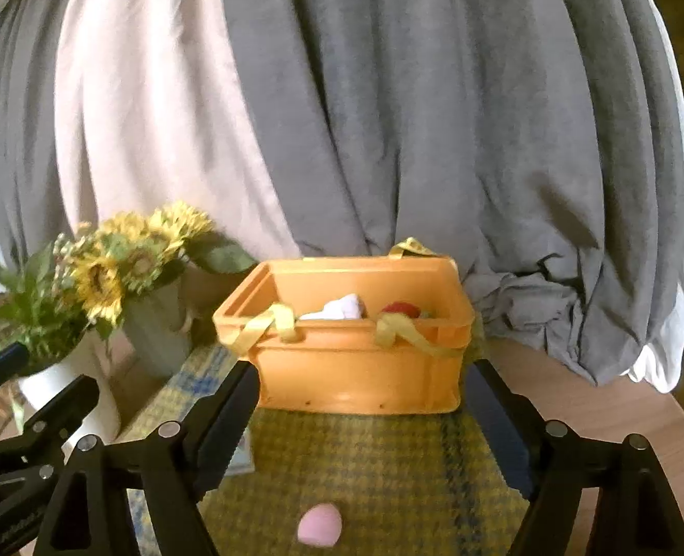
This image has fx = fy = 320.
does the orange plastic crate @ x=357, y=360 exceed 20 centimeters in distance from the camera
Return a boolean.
True
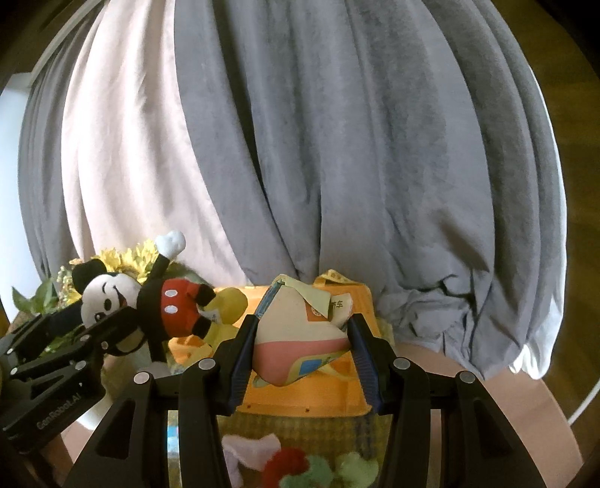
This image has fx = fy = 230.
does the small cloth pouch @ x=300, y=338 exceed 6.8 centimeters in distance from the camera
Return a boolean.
True
